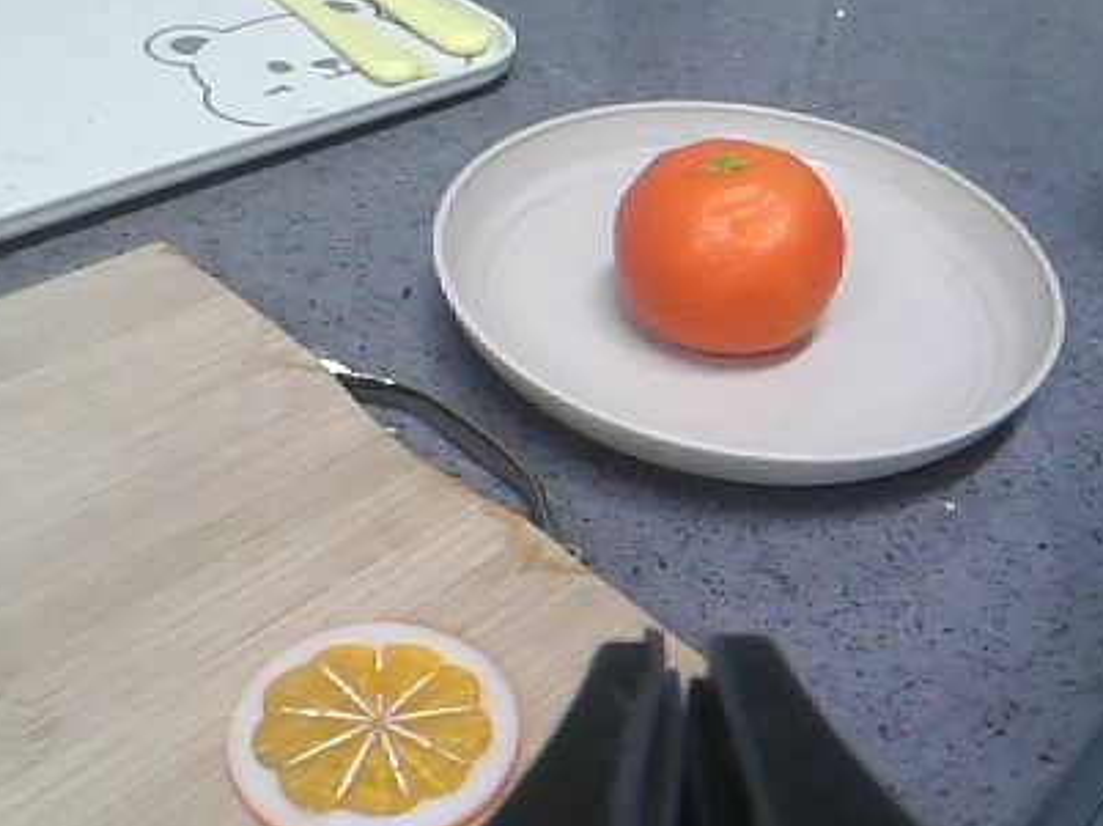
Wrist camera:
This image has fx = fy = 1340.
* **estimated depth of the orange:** 38.8 cm
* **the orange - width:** 7.0 cm
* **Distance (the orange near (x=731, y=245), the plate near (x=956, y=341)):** 9.4 cm
